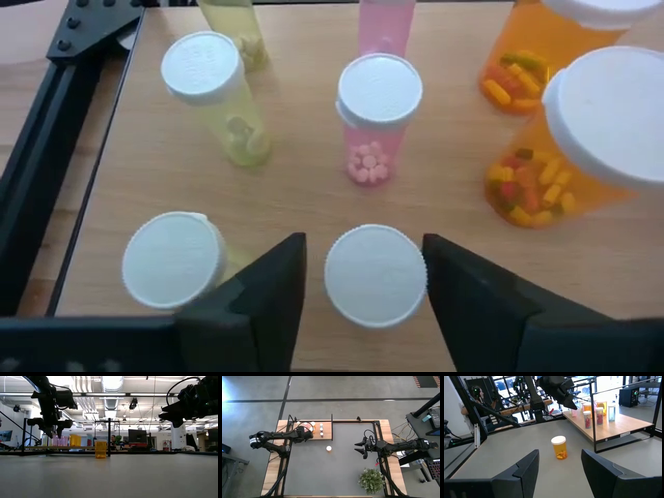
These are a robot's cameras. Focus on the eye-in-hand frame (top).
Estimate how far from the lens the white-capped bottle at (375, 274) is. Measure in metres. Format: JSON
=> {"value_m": 0.087}
